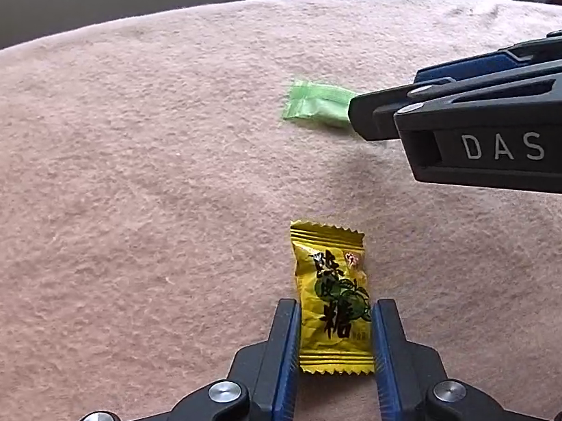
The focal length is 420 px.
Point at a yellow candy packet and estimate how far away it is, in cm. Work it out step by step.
Position in the image: (331, 281)
Edge pixels: (299, 299), (368, 295)
Size in pixels = √((368 − 299)² + (299 − 295)²) = 69 px
Actual size ≈ 2.1 cm
Depth = focal length × actual size / size in pixels = 420 × 2.1 / 69 = 12.8 cm
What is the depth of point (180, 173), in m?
0.15
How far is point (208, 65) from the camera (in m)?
0.20
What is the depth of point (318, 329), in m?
0.12
